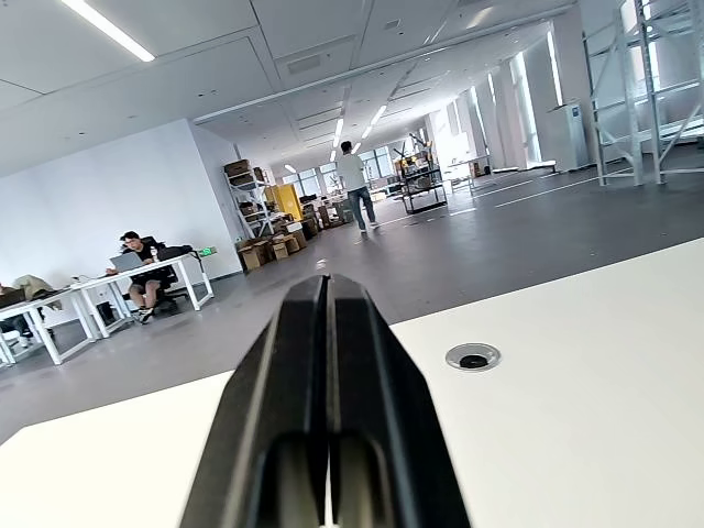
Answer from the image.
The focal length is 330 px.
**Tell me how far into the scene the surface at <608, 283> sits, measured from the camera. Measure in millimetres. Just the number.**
513

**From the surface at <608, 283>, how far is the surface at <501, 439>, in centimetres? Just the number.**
37.5

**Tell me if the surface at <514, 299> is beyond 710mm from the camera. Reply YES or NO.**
NO.

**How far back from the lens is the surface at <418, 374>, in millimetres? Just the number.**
66

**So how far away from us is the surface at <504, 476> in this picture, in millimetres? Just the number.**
250

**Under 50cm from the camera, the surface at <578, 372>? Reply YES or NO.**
YES.

